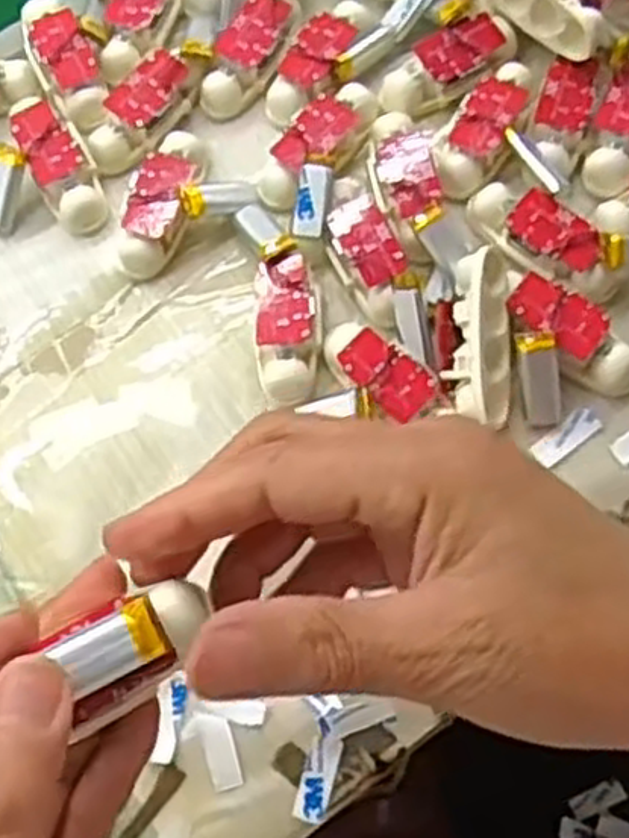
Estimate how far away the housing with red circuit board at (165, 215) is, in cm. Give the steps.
Opposite edges: (182, 130), (133, 280)
Actual span ≈ 6.3 cm
Apparent span = √((182 - 133)² + (280 - 130)²) = 158 px
Focal length ≈ 1030 px
Distance from the camera = focal length · actual span / apparent span = 1030 · 6.3 / 158 = 41.1 cm
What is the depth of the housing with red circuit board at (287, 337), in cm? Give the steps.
Opposite edges: (287, 251), (287, 407)
Actual span ≈ 6.0 cm
Apparent span = 407 - 251 = 156 px
Distance from the camera = focal length · actual span / apparent span = 1030 · 6.0 / 156 = 39.6 cm
